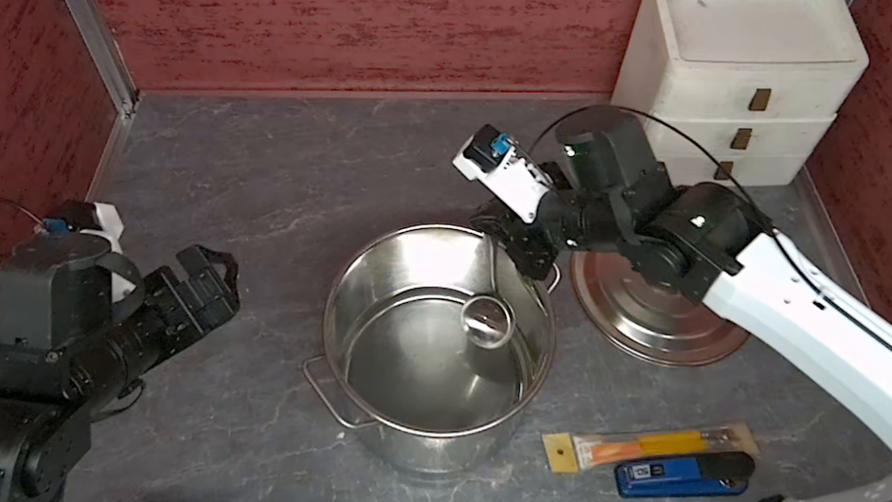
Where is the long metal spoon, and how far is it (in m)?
(271, 380), 0.905 m
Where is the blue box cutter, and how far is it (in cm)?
(700, 473), 78.8 cm
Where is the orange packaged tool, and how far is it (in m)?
(566, 454), 0.837 m
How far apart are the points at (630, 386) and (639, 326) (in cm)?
8.4
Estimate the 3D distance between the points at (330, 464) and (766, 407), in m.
0.562
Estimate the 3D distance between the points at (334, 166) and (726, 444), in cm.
68.5
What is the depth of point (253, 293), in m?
0.986
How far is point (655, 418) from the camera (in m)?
0.874
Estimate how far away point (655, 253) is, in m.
0.509
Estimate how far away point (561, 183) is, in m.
0.673
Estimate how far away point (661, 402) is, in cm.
89.1
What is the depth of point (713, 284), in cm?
49.6
